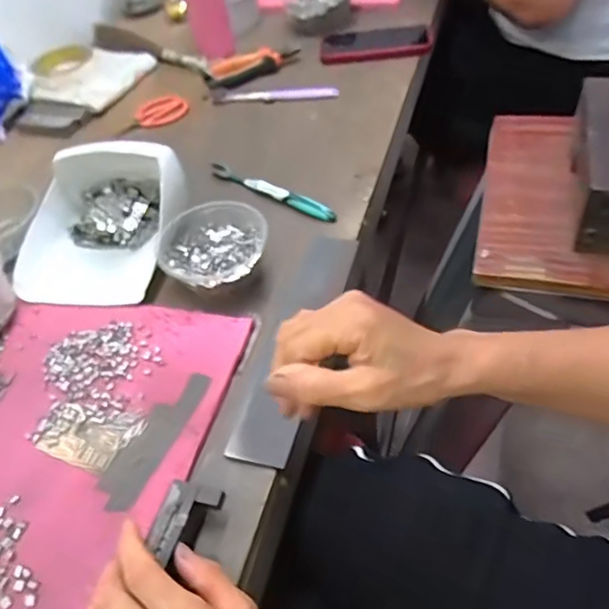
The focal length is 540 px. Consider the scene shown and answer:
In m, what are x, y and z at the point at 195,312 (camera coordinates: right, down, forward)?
(-0.103, 0.008, 0.508)

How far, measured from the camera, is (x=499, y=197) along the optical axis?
2.013 ft

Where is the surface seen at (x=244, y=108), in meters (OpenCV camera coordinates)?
(-0.084, -0.275, 0.760)

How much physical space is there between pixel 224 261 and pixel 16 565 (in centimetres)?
29.7

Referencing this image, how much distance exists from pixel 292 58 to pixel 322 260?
466 millimetres

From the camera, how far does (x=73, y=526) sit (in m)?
0.391

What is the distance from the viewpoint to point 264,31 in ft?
3.015

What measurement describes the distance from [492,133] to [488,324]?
266mm

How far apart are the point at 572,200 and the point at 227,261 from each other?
0.388m

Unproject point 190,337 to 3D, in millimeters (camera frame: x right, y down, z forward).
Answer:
(-103, 29, 489)

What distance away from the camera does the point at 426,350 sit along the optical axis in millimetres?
318

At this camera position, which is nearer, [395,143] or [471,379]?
[471,379]

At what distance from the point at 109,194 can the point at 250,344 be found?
26.1 centimetres

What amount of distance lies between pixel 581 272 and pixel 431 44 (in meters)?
0.437

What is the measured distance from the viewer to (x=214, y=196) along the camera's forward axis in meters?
0.654

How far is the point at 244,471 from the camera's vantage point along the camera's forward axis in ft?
1.351

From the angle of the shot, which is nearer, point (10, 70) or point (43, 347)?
point (43, 347)

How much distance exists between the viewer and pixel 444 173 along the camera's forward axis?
59.66 inches

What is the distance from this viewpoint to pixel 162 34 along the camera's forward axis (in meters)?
0.999

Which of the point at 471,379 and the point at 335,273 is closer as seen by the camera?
the point at 471,379

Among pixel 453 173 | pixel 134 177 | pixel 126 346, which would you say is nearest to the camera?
pixel 126 346

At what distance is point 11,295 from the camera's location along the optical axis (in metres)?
0.533

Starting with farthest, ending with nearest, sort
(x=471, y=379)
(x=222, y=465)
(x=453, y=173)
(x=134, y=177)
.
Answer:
(x=453, y=173) → (x=134, y=177) → (x=222, y=465) → (x=471, y=379)
